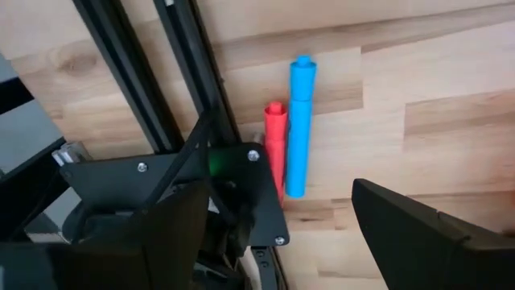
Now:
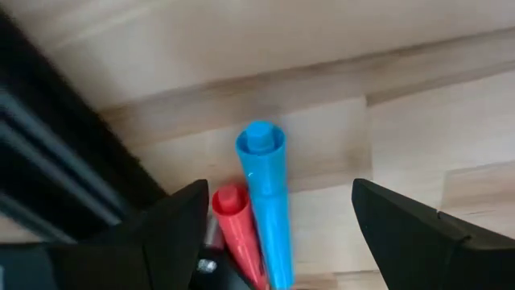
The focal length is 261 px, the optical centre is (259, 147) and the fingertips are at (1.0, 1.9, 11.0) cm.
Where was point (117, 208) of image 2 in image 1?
[209, 103]
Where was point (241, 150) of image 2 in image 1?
[294, 65]
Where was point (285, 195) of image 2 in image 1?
[311, 108]
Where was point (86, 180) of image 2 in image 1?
[200, 79]
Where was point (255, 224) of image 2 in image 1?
[288, 132]
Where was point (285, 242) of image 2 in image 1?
[304, 151]
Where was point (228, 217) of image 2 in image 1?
[274, 116]
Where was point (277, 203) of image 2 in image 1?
[306, 110]
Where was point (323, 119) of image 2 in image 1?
[337, 60]
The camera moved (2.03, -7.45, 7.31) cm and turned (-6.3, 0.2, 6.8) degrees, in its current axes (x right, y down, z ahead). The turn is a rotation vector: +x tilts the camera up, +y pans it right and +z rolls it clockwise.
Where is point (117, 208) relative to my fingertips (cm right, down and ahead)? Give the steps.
In image 1: (209, 103)
Lens distortion: small
Without the rotation = (209, 103) rotated by (6.3, -0.2, -6.8) degrees = (200, 79)
Disparity in y = 79 - 208 = -129 px
Pixels from centre = 79 - 147 = -68 px
Depth = (focal length · move down - pixels from centre · move ahead) / disparity = (261 · (-7.45) - (-68) · 7.31) / (-129) = (-1944.45 - (-497.08)) / (-129) = -1447.37 / (-129) = 11.2 cm
Right of the camera = (x - centre x) · depth / focal length = (117 - 259) · 11.2 / 261 = -6.1 cm
Down from the camera = (y - centre y) · depth / focal length = (208 - 147) · 11.2 / 261 = 2.6 cm
From the fingertips = (right, down, depth) - fingertips = (-6.1, 2.6, 11.2) - (1.0, 1.9, 11.0) = (-7.1, 0.7, 0.2) cm
Between the fingers? no
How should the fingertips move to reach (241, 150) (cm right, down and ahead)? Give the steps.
In image 1: (294, 65)
Lens distortion: small
Without the rotation = (294, 65) rotated by (6.3, -0.2, -6.8) degrees = (282, 29)
Disparity in y = 29 - 150 = -121 px
Pixels from centre = 29 - 147 = -118 px
Depth = (focal length · move down - pixels from centre · move ahead) / disparity = (261 · (-7.45) - (-118) · 7.31) / (-121) = (-1944.45 - (-862.58)) / (-121) = -1081.87 / (-121) = 8.9 cm
Right of the camera = (x - centre x) · depth / focal length = (241 - 259) · 8.9 / 261 = -0.6 cm
Down from the camera = (y - centre y) · depth / focal length = (150 - 147) · 8.9 / 261 = 0.1 cm
From the fingertips = (right, down, depth) - fingertips = (-0.6, 0.1, 8.9) - (1.0, 1.9, 11.0) = (-1.6, -1.8, -2.1) cm
Between the fingers? no
